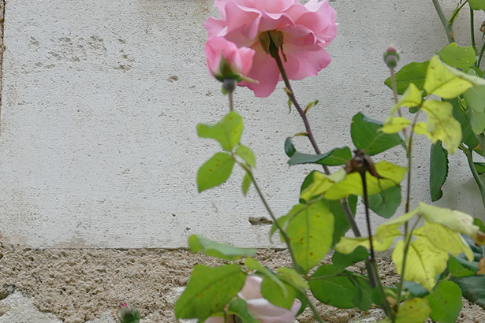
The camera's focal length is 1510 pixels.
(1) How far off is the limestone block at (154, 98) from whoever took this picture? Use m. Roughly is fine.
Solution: about 1.4 meters
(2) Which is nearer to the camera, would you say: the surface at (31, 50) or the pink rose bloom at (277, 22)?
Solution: the pink rose bloom at (277, 22)
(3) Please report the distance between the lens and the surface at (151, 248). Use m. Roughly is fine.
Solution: about 1.3 meters
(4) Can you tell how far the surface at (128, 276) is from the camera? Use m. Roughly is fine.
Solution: about 1.3 meters
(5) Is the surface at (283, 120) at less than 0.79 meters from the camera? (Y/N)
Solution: N
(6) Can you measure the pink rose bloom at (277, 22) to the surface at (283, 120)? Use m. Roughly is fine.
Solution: about 0.4 meters
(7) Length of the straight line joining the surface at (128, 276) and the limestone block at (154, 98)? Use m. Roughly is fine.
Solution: about 0.2 meters
